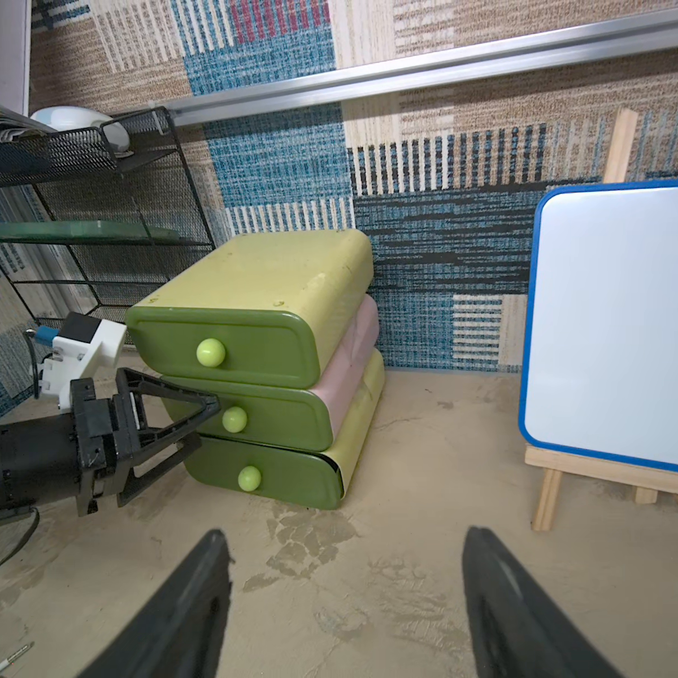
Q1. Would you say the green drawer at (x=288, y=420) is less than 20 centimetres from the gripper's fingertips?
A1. Nope.

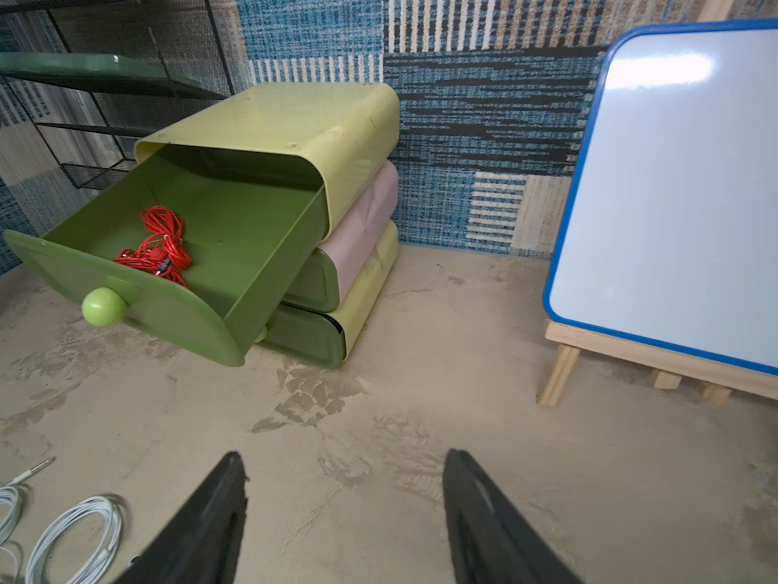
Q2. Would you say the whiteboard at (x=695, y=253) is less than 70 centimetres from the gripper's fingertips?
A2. Yep.

